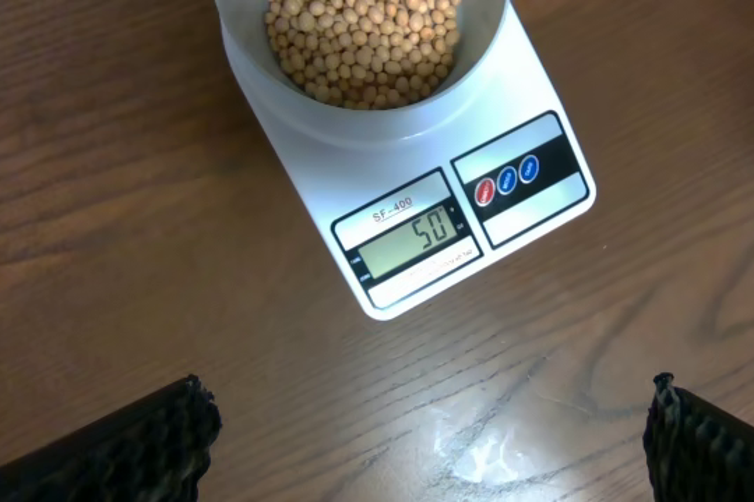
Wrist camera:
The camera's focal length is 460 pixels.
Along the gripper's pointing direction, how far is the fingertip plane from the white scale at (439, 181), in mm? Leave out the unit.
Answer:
167
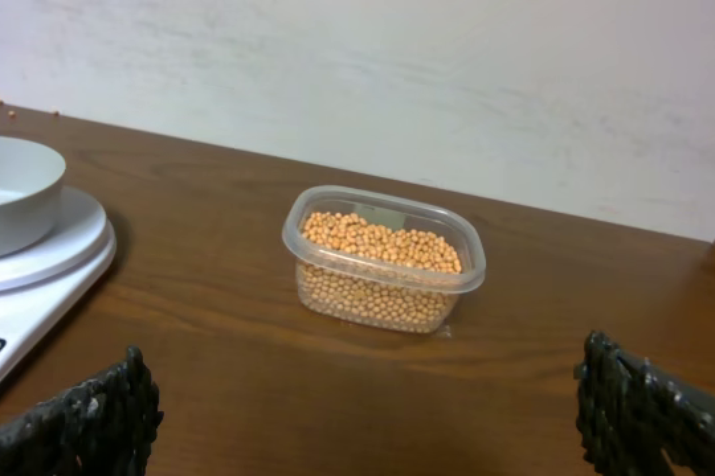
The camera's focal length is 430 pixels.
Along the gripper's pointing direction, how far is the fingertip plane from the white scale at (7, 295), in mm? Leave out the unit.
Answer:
164
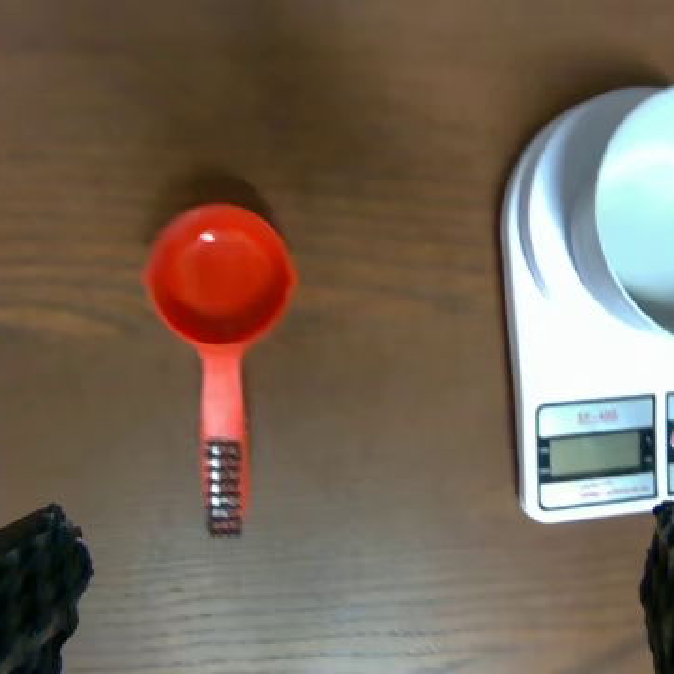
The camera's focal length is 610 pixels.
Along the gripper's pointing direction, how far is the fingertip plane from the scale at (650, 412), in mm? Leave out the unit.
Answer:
197
